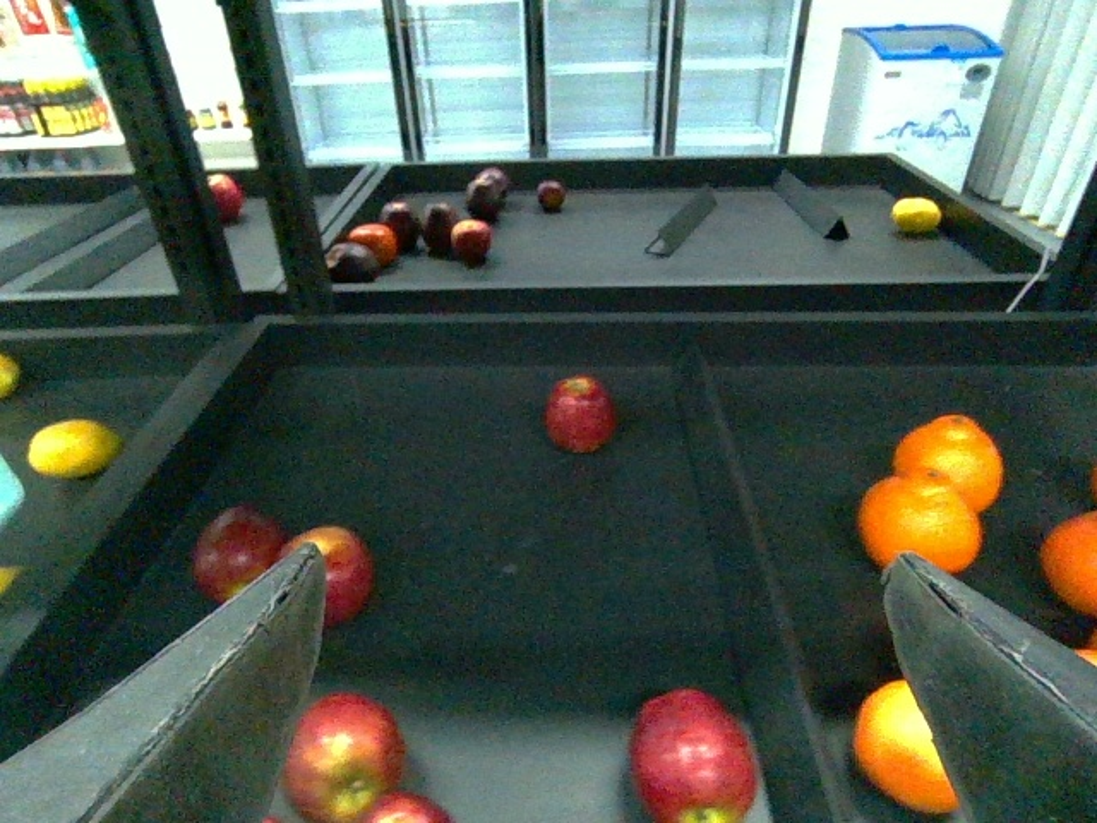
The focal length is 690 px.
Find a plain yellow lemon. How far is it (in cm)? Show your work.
Location: (72, 448)
Opposite edges: (74, 419), (74, 479)
Apparent span = 479 − 419 = 60 px
Real span ≈ 6.9 cm
Distance from the camera = focal length × real span / apparent span = 690 × 6.9 / 60 = 79.3 cm
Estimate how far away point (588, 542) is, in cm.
67.7
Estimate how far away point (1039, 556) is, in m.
0.62
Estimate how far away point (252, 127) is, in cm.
84.9
